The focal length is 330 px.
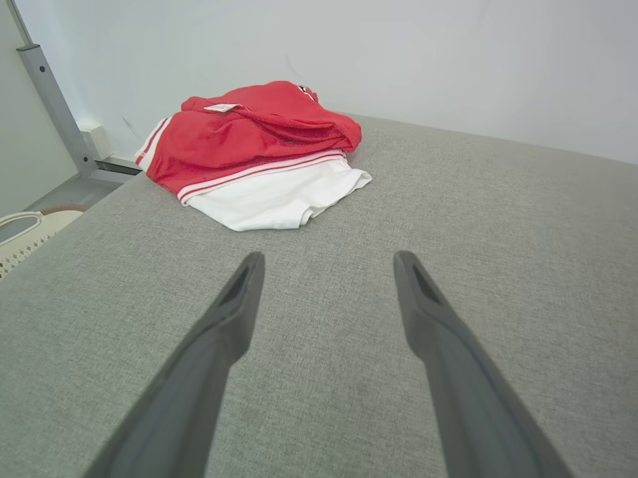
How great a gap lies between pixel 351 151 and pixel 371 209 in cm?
8.2

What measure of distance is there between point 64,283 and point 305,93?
0.968ft

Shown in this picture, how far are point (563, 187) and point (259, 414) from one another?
1.109 ft

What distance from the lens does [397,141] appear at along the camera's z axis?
386 millimetres

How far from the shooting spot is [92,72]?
779 millimetres

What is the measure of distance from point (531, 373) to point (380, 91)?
1.772 feet

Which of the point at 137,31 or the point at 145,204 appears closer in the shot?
the point at 145,204

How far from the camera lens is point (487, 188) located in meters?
0.302

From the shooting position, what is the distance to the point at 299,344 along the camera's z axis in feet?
0.643

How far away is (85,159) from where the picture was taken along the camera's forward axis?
2.761 feet

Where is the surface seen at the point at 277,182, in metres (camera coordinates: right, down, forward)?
(-0.039, -0.053, 0.309)

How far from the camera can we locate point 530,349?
185mm

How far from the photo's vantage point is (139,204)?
31.0 cm

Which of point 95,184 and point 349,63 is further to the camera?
point 95,184

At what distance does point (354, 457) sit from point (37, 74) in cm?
95.2

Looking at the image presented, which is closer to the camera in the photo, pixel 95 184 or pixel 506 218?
pixel 506 218

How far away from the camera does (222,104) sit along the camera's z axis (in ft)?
1.170

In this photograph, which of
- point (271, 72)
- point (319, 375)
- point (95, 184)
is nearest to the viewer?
point (319, 375)

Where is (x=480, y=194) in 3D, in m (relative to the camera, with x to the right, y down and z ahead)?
(0.149, -0.041, 0.294)

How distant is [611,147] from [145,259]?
0.694m

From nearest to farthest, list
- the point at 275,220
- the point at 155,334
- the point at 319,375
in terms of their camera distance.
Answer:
the point at 319,375, the point at 155,334, the point at 275,220

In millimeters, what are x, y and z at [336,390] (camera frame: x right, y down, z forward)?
(10, 85, 177)

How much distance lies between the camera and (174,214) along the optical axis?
289 mm
